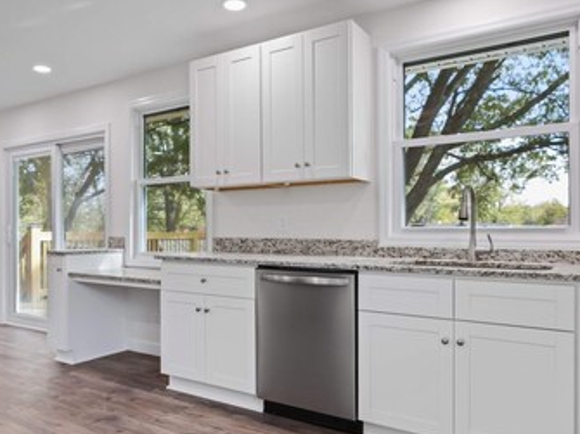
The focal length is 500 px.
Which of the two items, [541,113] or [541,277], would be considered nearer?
[541,277]

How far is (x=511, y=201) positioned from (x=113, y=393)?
2.76m

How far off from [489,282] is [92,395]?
2.53m

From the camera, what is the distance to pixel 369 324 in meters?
2.57

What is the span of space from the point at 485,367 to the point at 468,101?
63.9 inches

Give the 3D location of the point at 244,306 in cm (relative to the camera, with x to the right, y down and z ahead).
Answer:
(-28, 55, 297)

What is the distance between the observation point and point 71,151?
16.8 ft

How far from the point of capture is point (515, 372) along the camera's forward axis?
7.33 ft

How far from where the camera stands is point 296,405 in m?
2.79

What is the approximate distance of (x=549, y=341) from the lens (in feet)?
7.15

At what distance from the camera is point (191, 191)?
13.9ft

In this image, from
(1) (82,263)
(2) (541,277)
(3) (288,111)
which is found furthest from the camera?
(1) (82,263)

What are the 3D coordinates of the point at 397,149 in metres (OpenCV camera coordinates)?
(0.65, -0.41, 3.25)

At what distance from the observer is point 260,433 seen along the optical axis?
8.72 ft

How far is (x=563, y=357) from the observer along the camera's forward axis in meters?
2.15

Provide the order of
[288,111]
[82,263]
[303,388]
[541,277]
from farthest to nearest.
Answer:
[82,263] > [288,111] > [303,388] > [541,277]

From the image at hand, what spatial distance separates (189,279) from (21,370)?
171cm

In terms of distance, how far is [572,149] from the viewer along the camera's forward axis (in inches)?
111

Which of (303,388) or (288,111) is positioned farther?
(288,111)

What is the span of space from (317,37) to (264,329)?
1801 millimetres

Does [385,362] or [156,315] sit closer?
[385,362]

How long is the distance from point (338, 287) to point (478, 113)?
1.37m

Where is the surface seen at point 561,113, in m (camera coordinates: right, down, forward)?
(1.43, -0.54, 2.89)
